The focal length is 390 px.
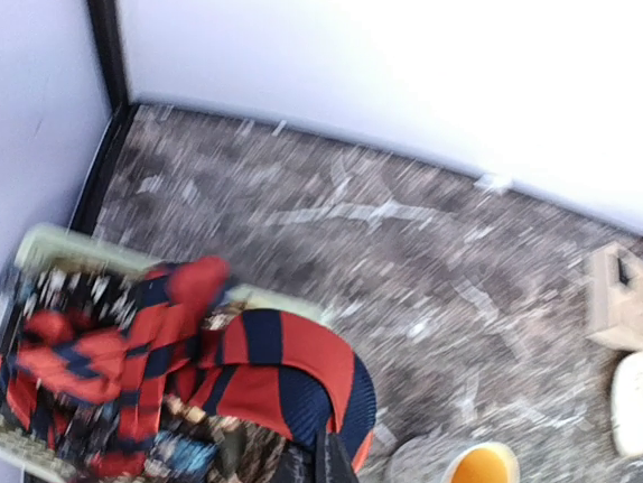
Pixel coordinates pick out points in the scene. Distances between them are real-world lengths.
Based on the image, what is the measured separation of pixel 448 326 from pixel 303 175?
0.270m

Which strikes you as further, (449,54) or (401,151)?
(401,151)

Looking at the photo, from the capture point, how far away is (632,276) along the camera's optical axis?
57.5cm

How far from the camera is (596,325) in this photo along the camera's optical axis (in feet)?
1.724

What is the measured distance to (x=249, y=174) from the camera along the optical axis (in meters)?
0.469

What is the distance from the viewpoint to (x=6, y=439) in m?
0.221

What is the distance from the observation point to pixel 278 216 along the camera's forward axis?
0.457m

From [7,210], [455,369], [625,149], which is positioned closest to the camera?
[7,210]

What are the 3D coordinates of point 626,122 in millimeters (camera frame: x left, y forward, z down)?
(-472, 444, -183)

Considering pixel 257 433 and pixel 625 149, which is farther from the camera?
pixel 625 149

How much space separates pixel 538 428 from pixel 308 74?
58.0 cm

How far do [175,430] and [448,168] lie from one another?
0.532 m

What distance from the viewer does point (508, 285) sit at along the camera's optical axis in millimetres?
522

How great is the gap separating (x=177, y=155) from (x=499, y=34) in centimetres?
41.6

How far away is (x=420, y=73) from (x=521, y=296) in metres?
0.349

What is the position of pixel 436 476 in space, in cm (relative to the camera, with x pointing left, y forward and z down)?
(-10.3, 28.5, 20.6)

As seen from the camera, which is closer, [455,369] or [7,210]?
[7,210]

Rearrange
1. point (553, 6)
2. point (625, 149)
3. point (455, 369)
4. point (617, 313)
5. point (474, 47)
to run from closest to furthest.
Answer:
point (553, 6) → point (474, 47) → point (455, 369) → point (625, 149) → point (617, 313)

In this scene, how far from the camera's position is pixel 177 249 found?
40.8 centimetres

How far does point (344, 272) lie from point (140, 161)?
28.6 cm

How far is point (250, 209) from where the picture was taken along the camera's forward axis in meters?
0.451

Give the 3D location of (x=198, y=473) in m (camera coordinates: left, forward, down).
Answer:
(0.104, 0.278, 0.200)

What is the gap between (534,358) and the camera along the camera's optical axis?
0.489m
